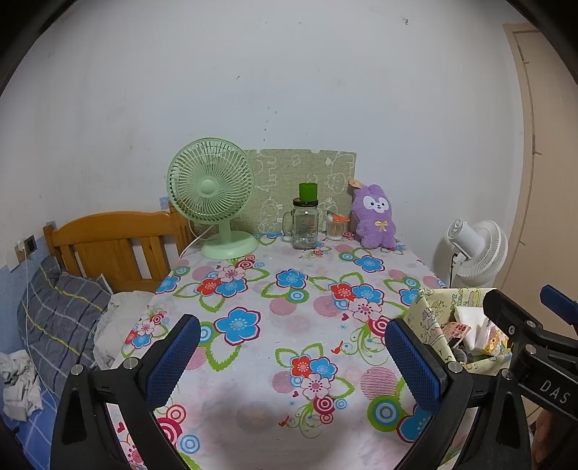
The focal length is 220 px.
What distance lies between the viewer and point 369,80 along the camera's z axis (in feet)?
1.813

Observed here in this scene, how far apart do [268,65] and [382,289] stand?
73.3cm

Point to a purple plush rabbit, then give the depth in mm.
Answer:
[375, 218], 644 mm

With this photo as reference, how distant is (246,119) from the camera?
599 mm

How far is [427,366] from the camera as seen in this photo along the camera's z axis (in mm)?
68

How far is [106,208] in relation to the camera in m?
0.654

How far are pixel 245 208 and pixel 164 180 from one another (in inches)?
12.30

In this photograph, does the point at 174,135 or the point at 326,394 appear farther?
the point at 174,135

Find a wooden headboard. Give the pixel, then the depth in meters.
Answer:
(108, 246), 0.693 meters

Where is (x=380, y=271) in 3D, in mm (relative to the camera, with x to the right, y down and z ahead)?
(227, 47, 538)

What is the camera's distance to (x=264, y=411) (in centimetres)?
23.1

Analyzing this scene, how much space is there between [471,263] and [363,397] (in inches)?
29.91

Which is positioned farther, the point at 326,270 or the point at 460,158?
the point at 460,158

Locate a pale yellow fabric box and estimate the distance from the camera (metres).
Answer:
[430,318], 0.245 metres

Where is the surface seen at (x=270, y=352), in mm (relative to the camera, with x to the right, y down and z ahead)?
(-33, 156, 323)

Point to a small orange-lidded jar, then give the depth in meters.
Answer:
(336,228), 0.696 meters

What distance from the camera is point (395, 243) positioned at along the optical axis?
663 millimetres

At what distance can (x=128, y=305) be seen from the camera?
513 mm

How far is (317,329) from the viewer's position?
1.210ft

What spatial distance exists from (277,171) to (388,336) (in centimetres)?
66.3

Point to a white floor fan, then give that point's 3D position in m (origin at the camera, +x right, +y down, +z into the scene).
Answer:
(477,250), at (0.722, -0.011, 0.643)

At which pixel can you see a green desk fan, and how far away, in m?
(213,195), 0.476 m

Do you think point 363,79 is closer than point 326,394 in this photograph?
No
